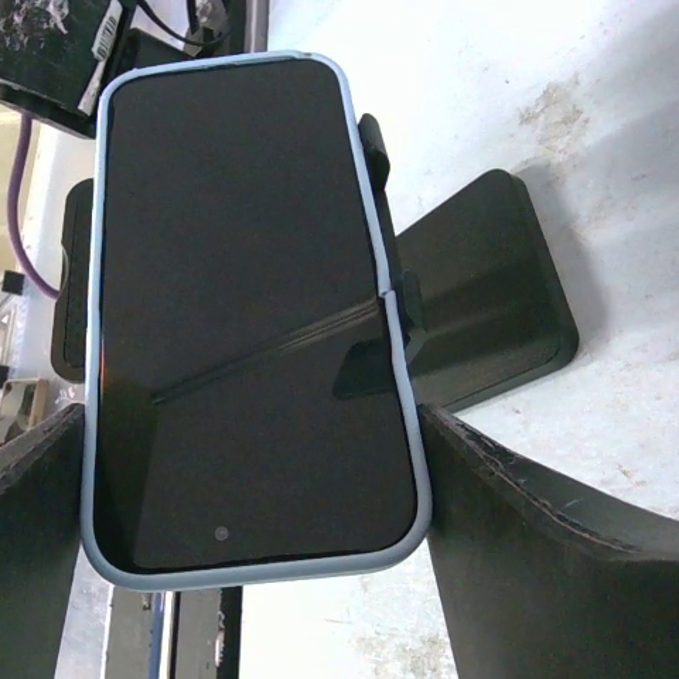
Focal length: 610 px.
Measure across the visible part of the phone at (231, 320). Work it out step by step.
True size ≈ 7.3 cm
Opposite edges: (87, 336), (397, 303)
Apparent size = √((397 - 87)² + (336 - 303)²) = 312 px
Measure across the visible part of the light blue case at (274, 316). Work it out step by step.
True size ≈ 7.3 cm
Opposite edges: (86, 336), (396, 304)
Apparent size = √((396 - 86)² + (336 - 304)²) = 312 px
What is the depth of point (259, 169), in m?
0.160
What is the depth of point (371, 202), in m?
0.154
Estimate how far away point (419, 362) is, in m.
0.206
